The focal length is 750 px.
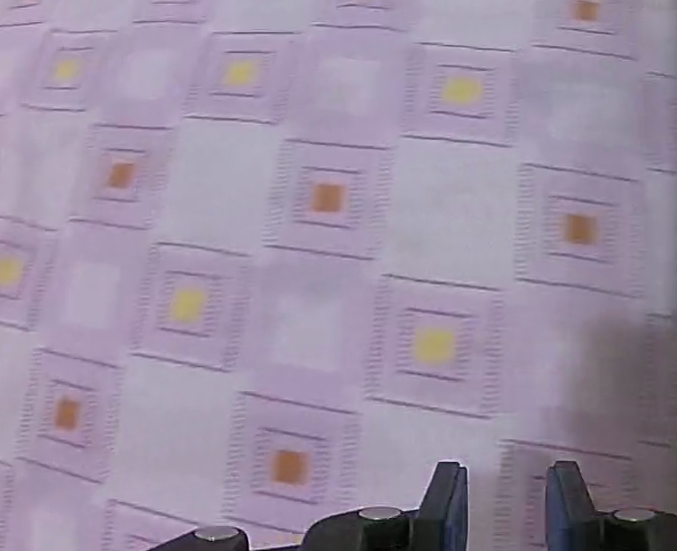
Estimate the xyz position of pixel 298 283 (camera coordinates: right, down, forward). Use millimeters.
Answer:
(-11, 2, 208)

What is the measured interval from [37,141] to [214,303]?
97 millimetres

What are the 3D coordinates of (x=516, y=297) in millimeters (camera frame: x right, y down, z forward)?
(47, 6, 194)

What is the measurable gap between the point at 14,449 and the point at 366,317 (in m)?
0.12

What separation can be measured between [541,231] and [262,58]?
0.11m

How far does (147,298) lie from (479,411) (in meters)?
0.10

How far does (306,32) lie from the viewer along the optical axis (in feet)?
0.77

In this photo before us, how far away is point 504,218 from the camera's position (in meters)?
0.20

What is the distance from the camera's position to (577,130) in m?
0.20

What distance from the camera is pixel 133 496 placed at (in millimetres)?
201

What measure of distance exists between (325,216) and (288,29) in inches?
2.75

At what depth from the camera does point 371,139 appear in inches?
8.55

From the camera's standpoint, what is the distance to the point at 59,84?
253 mm

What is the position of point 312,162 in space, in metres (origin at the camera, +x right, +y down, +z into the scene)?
(-0.008, -0.033, 0.218)

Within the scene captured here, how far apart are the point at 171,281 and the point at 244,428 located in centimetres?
4.9

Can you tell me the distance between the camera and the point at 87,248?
0.23m

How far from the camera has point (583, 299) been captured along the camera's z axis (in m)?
0.19

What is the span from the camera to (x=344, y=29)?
23.3cm
